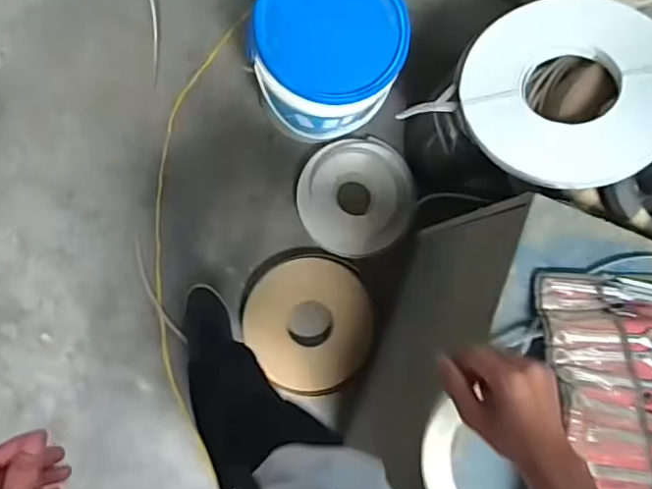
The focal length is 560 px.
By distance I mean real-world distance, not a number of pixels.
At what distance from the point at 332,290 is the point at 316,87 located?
0.489 metres

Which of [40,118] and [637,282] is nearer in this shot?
[637,282]

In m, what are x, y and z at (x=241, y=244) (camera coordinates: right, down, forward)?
(-0.207, 0.001, 1.365)

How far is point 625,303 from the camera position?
77.9 cm

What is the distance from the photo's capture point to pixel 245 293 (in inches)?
52.88

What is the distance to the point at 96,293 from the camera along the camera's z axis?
1.338 meters

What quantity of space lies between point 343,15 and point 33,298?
949 mm

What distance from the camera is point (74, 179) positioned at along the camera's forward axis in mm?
1349

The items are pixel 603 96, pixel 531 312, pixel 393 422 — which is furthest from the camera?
pixel 393 422

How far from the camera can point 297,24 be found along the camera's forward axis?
105.0cm

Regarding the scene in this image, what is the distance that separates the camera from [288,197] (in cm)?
137.2

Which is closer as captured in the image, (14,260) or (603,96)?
(603,96)

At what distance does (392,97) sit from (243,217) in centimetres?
48.8

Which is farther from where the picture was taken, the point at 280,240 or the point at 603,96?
the point at 280,240

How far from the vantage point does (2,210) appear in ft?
4.304

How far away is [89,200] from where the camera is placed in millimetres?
1350

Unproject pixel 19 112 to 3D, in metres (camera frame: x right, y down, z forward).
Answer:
(-0.721, -0.311, 1.308)

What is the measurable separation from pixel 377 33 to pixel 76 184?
801 millimetres

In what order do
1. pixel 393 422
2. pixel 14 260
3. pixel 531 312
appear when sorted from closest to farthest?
pixel 531 312 → pixel 393 422 → pixel 14 260

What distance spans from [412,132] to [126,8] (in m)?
0.758

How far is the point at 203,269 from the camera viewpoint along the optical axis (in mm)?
1355

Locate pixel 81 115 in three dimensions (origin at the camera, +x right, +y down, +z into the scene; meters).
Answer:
(-0.590, -0.313, 1.346)

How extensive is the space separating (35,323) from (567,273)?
45.31 inches
